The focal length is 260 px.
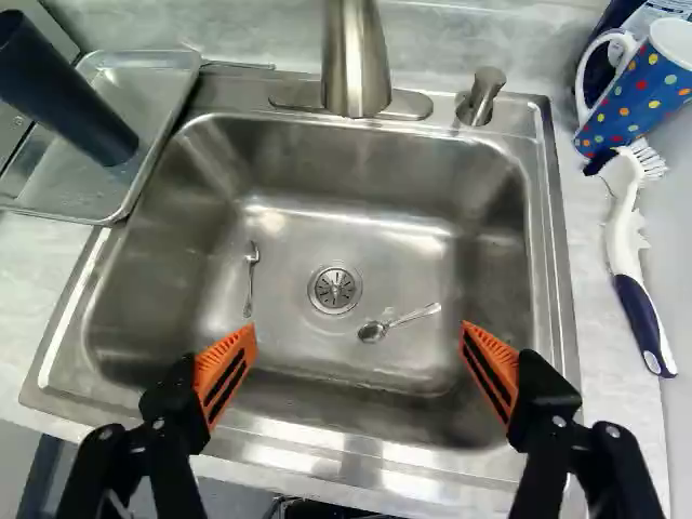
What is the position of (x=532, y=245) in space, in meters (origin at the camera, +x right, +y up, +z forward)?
(0.226, 0.030, 0.328)

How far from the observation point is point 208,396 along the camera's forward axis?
4.89 inches

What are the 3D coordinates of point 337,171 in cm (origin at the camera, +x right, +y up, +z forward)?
(-3.3, 18.3, 48.1)

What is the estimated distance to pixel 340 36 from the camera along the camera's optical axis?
0.549ft

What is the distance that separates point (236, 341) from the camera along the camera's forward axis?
0.15m

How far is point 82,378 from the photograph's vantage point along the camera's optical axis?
0.30 m

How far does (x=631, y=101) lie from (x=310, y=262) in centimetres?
52.4

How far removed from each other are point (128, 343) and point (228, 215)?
0.951 ft

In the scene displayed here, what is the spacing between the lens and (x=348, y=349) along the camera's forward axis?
495 millimetres

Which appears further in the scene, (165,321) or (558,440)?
(165,321)

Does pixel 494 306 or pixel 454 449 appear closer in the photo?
pixel 454 449

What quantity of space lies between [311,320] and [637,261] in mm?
485

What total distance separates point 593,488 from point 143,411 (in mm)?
179

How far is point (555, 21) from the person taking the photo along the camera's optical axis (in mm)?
333

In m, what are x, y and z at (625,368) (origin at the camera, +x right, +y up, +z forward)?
(0.300, -0.110, 0.278)

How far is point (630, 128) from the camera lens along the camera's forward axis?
0.30 meters

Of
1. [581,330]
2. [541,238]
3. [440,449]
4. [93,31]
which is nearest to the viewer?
[440,449]

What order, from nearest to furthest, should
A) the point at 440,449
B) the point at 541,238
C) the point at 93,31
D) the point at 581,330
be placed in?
1. the point at 440,449
2. the point at 581,330
3. the point at 541,238
4. the point at 93,31

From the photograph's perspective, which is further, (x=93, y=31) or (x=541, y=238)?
(x=93, y=31)

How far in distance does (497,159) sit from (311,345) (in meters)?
0.45

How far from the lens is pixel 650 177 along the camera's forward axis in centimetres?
30.1

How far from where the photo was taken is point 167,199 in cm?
41.2

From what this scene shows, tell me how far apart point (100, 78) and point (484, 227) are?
742 mm
